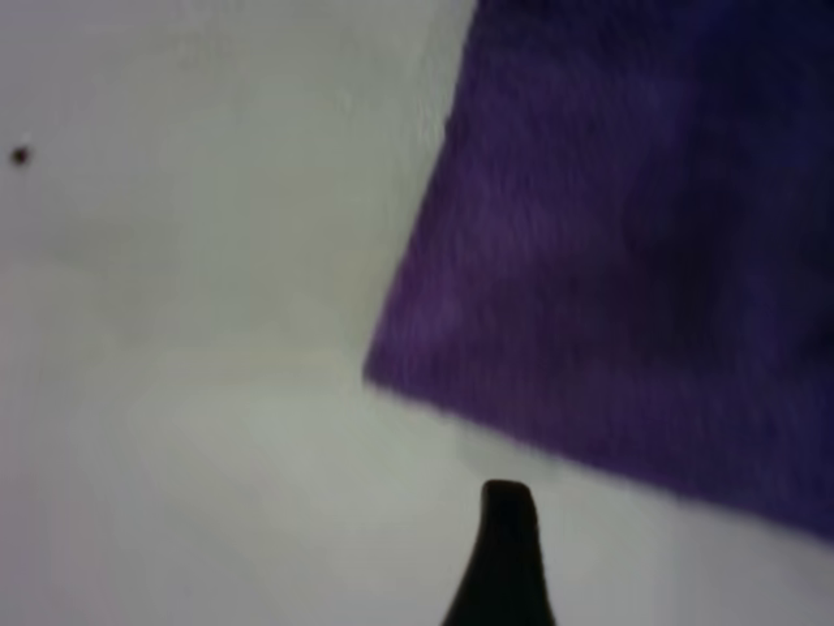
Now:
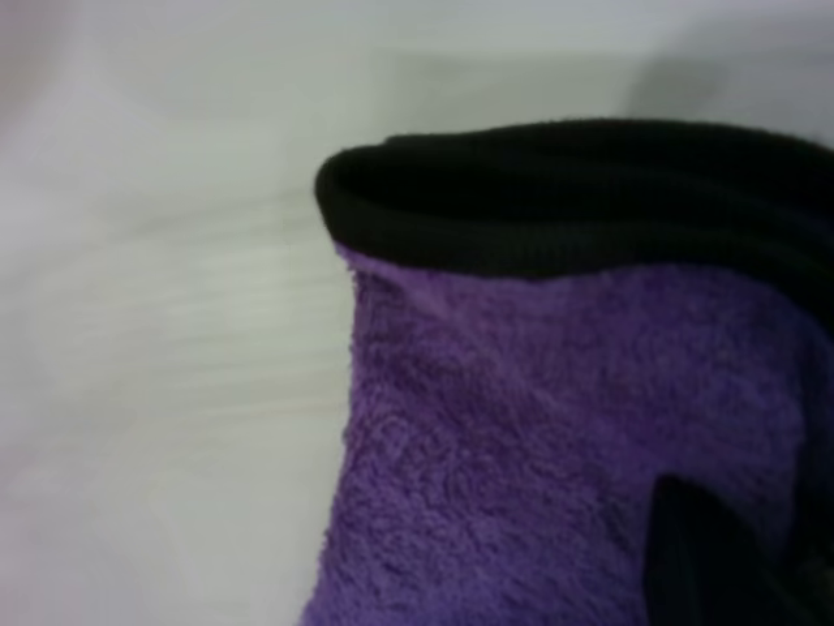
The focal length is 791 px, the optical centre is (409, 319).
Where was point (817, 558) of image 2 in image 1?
on the gripper
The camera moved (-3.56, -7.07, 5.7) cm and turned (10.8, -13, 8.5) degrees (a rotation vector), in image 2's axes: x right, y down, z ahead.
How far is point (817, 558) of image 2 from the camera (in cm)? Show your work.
In image 1: it moves with the camera, so can't triangulate
Estimated depth ≈ 10.9 cm
